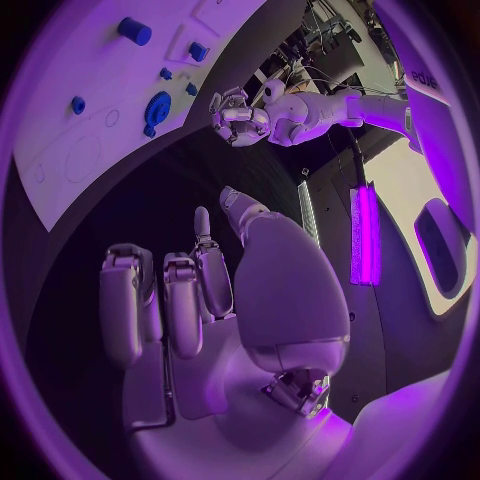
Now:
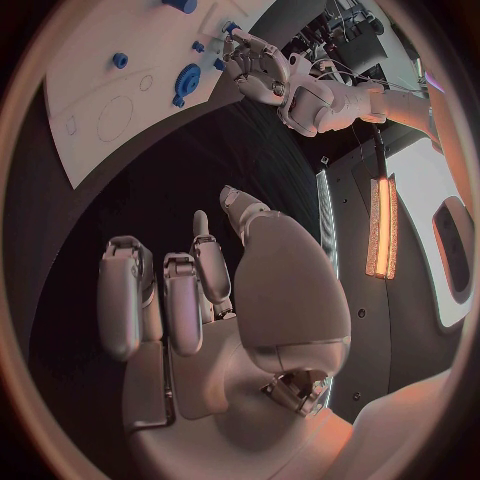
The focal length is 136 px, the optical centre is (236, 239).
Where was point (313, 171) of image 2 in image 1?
[294, 183]
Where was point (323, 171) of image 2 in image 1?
[304, 182]
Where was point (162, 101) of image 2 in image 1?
[132, 133]
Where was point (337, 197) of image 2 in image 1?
[319, 207]
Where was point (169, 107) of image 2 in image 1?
[140, 138]
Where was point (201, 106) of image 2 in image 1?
[175, 132]
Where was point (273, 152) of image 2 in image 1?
[254, 168]
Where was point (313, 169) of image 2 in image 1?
[294, 181]
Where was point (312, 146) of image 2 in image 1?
[292, 159]
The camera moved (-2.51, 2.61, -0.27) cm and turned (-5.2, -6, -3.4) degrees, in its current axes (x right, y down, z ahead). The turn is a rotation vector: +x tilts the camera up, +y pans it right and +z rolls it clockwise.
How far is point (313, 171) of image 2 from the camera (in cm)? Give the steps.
In image 1: (294, 183)
Lens distortion: too large to triangulate
Depth ≈ 266.4 cm
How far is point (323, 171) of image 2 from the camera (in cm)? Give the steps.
In image 1: (304, 182)
Lens distortion: too large to triangulate
Depth ≈ 250.3 cm
